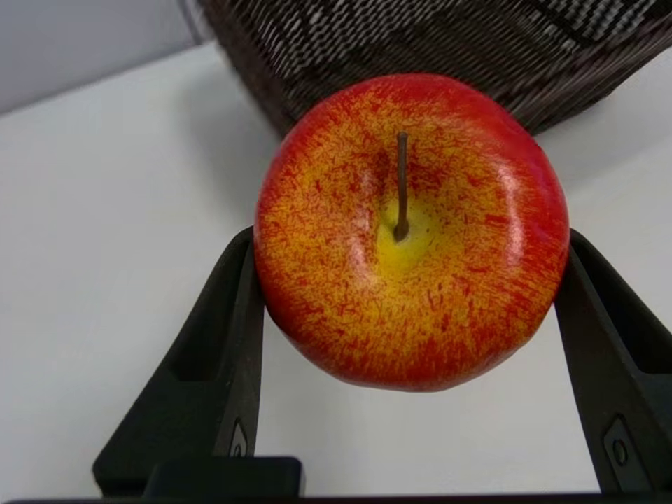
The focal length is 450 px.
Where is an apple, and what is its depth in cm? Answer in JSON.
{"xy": [406, 310], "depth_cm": 9.3}
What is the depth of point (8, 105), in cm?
38.2
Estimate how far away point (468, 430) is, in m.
0.238
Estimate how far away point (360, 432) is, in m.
0.240
